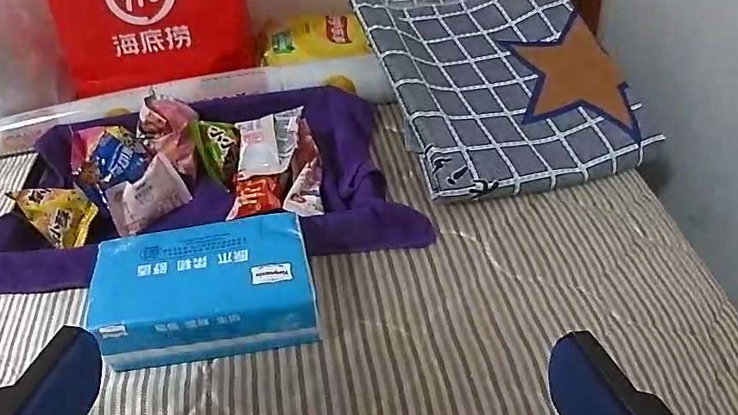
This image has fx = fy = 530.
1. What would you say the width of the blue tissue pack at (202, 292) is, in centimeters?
9.5 centimeters.
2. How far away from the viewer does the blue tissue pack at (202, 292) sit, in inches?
13.2 inches.
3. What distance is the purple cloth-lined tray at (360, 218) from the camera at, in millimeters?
415 millimeters.
